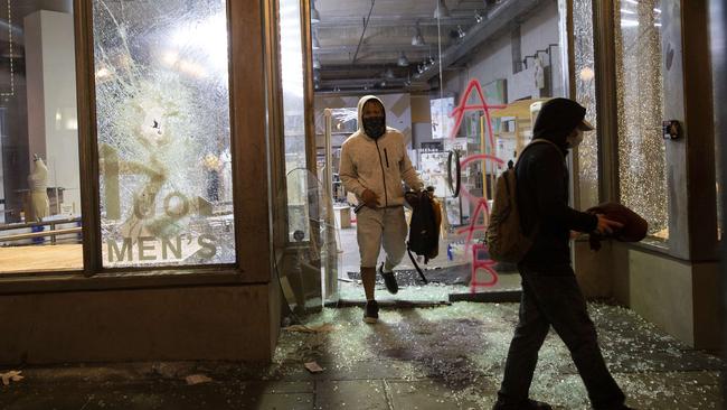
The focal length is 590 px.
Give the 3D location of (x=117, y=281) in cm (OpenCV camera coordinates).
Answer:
(-168, 53, 402)

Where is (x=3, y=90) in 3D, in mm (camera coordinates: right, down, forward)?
(-5524, -1761, 8992)

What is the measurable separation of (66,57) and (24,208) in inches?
88.7

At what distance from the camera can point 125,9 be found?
425 cm

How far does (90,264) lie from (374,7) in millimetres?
9528

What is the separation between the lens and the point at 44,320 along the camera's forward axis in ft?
13.2

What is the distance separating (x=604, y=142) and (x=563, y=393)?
269 centimetres

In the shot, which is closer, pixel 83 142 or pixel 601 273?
pixel 83 142

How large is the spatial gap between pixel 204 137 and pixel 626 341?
3.41 meters

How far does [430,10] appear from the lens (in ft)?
41.2

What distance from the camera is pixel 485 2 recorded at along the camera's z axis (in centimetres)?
1084

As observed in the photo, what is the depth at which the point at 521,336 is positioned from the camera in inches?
120

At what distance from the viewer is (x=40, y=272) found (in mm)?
4164

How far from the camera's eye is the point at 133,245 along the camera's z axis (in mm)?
4211

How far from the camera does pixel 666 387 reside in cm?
346

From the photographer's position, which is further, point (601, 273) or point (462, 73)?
point (462, 73)

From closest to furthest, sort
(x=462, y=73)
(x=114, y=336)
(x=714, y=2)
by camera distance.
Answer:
1. (x=714, y=2)
2. (x=114, y=336)
3. (x=462, y=73)

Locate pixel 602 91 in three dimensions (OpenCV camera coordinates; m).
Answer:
(2.13, -1.01, 5.23)

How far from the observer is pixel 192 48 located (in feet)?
13.9

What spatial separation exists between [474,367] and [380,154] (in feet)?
6.68

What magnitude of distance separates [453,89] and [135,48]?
15.9 metres

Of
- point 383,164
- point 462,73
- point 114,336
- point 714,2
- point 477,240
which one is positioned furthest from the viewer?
point 462,73

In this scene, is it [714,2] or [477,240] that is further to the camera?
[477,240]
